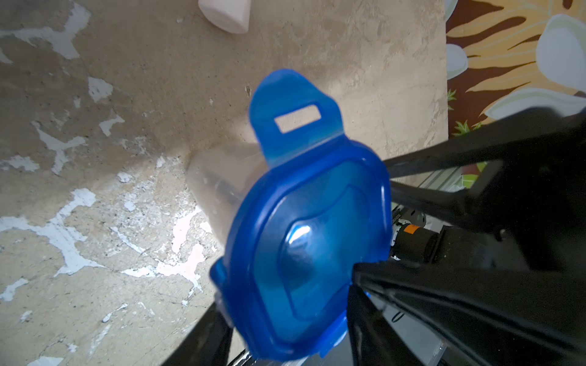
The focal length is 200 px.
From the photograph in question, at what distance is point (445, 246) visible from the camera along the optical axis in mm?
297

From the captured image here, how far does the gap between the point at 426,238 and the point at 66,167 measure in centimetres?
43.0

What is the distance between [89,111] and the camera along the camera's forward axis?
0.471 feet

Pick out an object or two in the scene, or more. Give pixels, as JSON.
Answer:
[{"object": "blue clip lid", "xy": [310, 240]}]

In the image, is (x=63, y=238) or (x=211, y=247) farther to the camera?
(x=211, y=247)

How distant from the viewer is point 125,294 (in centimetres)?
17.1

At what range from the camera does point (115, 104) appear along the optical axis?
15.0cm

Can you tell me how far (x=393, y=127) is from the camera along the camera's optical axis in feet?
1.12

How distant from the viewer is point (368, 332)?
70 millimetres

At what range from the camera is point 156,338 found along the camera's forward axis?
18.9 centimetres

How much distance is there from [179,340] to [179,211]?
122 millimetres

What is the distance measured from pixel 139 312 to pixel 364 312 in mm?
199

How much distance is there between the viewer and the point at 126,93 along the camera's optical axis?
15.3 centimetres

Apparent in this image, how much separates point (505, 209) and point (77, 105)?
269 millimetres

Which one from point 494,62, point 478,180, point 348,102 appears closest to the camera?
point 478,180

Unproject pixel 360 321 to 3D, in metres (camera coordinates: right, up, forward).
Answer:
(0.026, -0.050, 0.077)

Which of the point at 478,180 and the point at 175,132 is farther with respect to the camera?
the point at 175,132

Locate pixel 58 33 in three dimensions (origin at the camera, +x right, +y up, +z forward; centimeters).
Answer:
(-14.8, 8.8, 13.1)
